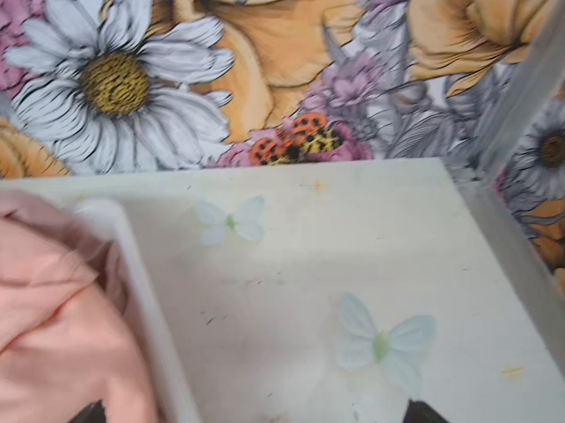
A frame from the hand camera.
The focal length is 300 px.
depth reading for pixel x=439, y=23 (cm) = 41.3
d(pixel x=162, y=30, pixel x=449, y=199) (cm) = 43.0
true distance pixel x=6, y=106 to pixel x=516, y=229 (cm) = 73.7
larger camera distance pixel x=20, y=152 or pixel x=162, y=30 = pixel x=20, y=152
